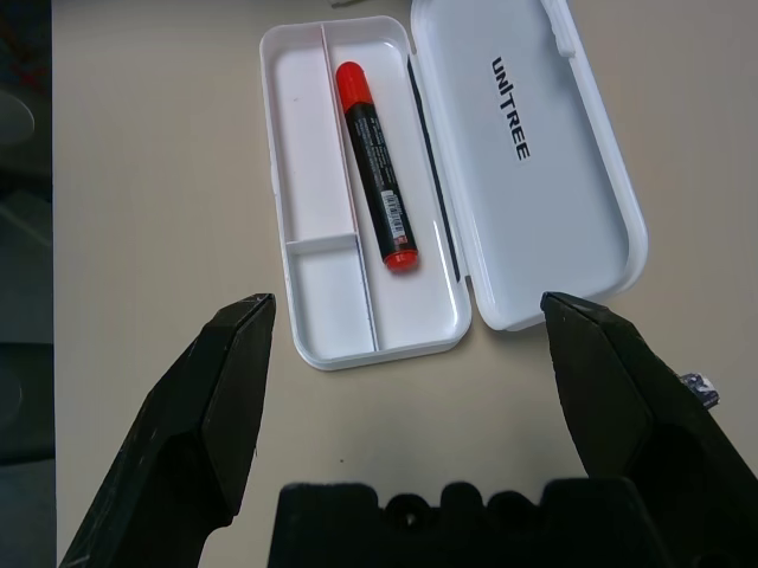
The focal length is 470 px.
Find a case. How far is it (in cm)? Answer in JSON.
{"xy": [522, 207], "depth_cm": 19.6}
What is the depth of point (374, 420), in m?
0.221
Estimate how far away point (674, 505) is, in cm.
7.4
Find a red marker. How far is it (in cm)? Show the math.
Pixel: (393, 231)
Edges: (359, 171), (390, 162)
Size in the image = sqrt((390 - 359)^2 + (171 - 162)^2) = 32 px
Actual size ≈ 1.6 cm
Distance from the camera = focal length * actual size / size in the image = 470 * 1.6 / 32 = 23.5 cm
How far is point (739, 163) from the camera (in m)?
0.268
